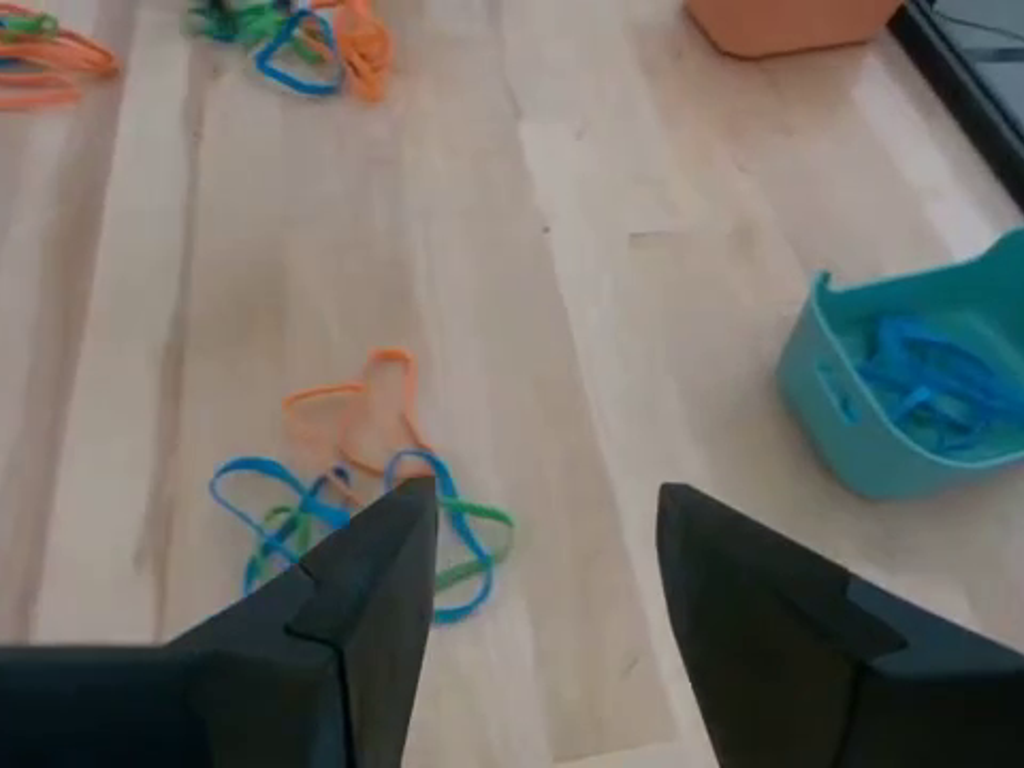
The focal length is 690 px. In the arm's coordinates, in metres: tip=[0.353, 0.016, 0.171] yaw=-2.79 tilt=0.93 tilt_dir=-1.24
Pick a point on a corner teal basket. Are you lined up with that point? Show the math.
Corner teal basket: pixel (990, 299)
Where the gripper would land, going straight down: (510, 690)
Offset right in the picture ≈ 0.254 m
Offset up in the picture ≈ 0.188 m
Picture right, in the arm's axes = (cos(yaw), sin(yaw)) = (cos(-2.79), sin(-2.79)) = (-0.939, -0.344)
Picture up, in the arm's axes = (-sin(yaw), cos(yaw)) = (0.344, -0.939)
Move = offset right × picture right + offset up × picture up = 0.254 × (-0.939, -0.344) + 0.188 × (0.344, -0.939) = (-0.174, -0.264) m
Goal = tip + move = (0.353, 0.016) + (-0.174, -0.264) = (0.179, -0.248) m
Length of the move = √((-0.174)² + (-0.264)²) = 0.316 m
Lined up (within 0.02 m)? 0.316 ≥ 0.02, so no
